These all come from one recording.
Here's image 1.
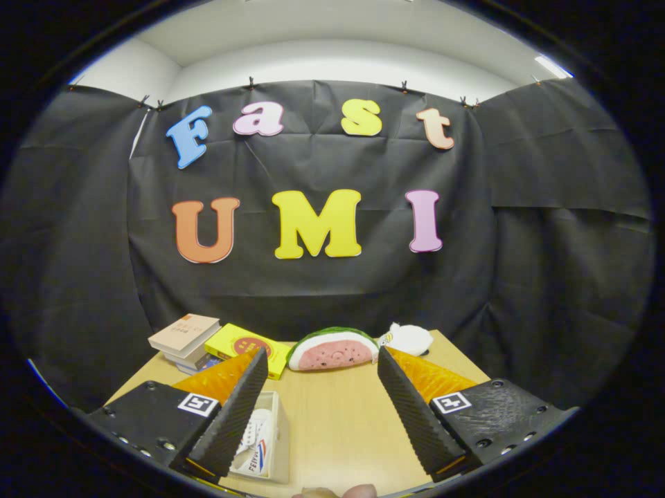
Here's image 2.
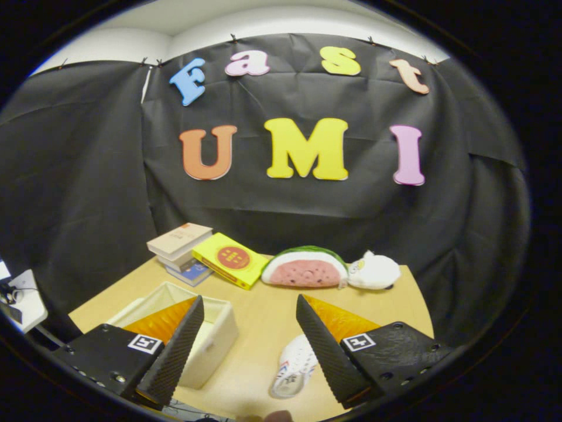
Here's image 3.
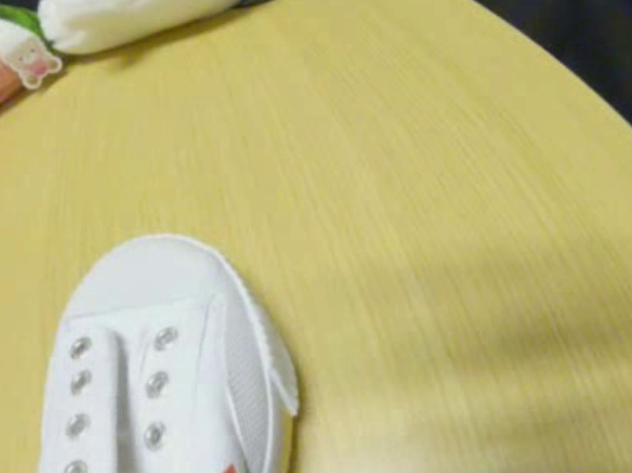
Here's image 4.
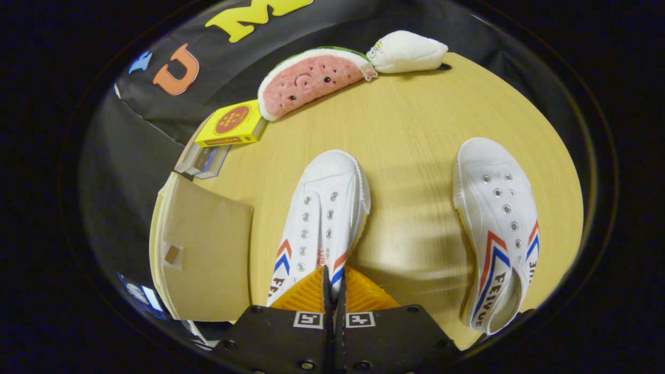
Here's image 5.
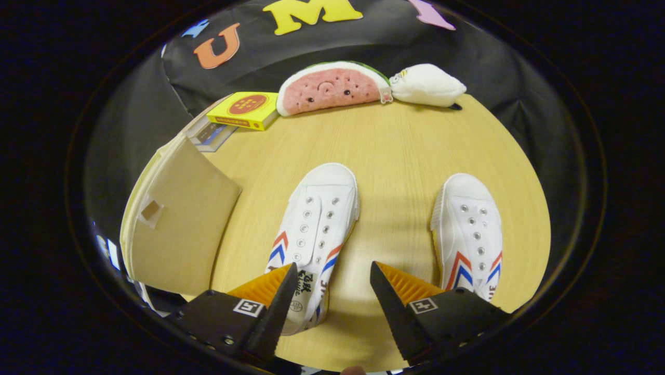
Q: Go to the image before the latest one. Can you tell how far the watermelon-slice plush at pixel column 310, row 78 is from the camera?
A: I'd estimate 0.292m.
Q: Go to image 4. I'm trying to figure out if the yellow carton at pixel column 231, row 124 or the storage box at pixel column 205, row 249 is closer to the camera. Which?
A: Closer: the storage box
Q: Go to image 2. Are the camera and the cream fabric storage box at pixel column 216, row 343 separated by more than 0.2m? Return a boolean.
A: True
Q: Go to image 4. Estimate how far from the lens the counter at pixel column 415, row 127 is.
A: Maybe 0.228m.
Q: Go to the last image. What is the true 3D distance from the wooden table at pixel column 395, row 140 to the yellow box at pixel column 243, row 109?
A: About 0.444m apart.
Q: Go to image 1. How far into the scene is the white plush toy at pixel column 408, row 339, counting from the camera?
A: That's 0.636m.
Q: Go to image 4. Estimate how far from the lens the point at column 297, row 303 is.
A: It's 0.080m away.
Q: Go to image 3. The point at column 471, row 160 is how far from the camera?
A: Approximately 0.240m.
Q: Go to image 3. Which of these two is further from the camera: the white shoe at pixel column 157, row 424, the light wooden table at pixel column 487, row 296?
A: The light wooden table lies farther out.
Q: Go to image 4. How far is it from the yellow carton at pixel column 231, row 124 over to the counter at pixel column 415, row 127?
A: Close to 0.477m.
